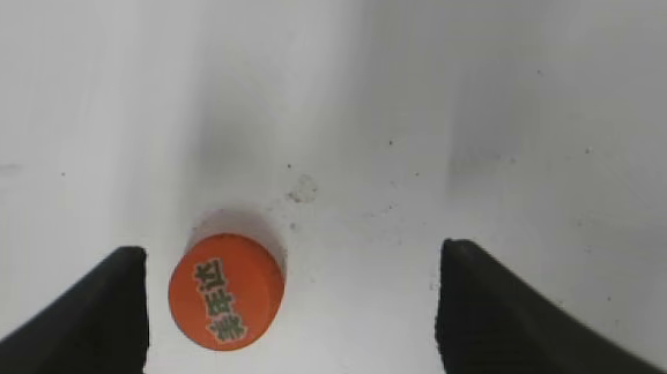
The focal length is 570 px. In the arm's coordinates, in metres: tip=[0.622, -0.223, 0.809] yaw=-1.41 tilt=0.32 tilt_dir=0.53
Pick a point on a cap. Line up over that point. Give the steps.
Cap: at (225, 292)
Spot straight below the gripper: (306, 247)
Gap right in the picture ≈ -0.022 m
Gap up in the picture ≈ -0.011 m
Picture right, in the arm's axes = (cos(yaw), sin(yaw)) = (cos(-1.41), sin(-1.41)) = (0.160, -0.987)
Picture up, in the arm's axes = (-sin(yaw), cos(yaw)) = (0.987, 0.160)
Move = gap right × picture right + gap up × picture up = -0.022 × (0.160, -0.987) + (-0.011) × (0.987, 0.160) = (-0.014, 0.020) m
Goal = tip + move = (0.622, -0.223) + (-0.014, 0.020) = (0.608, -0.203) m
Length of the move = √((-0.014)² + 0.020²) = 0.024 m
Lined up before the move (within 0.02 m)? 0.024 ≥ 0.02, so no
